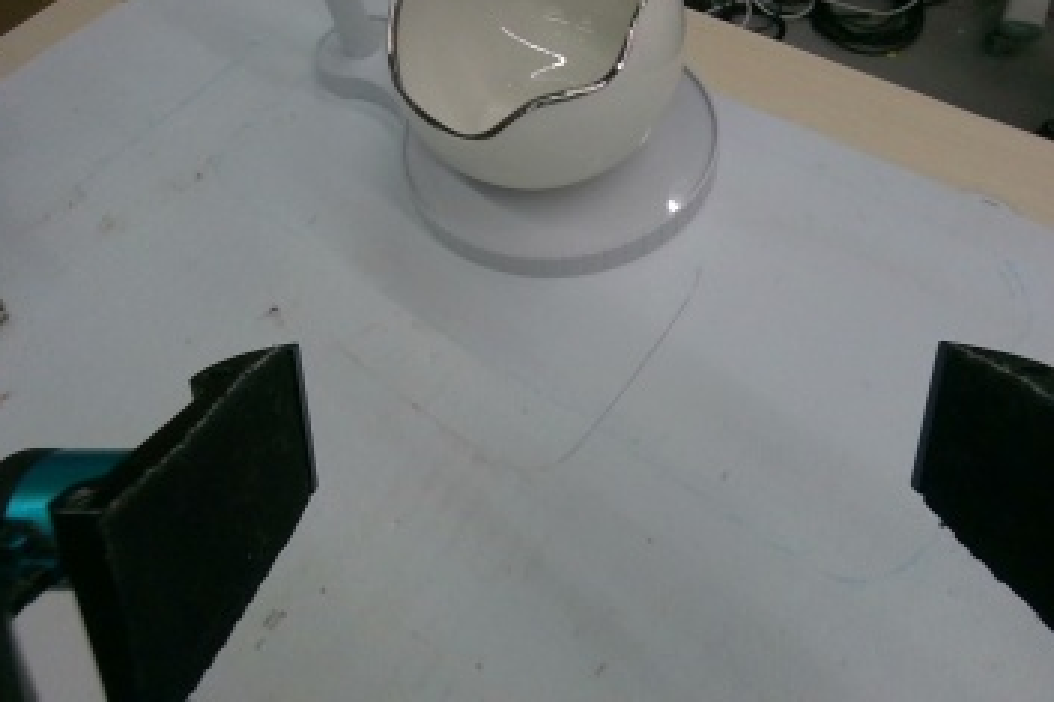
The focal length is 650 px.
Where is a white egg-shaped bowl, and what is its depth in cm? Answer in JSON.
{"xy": [535, 67], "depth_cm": 34.9}
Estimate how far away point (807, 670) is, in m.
0.23
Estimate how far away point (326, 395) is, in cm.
29.8
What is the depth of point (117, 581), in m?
0.06
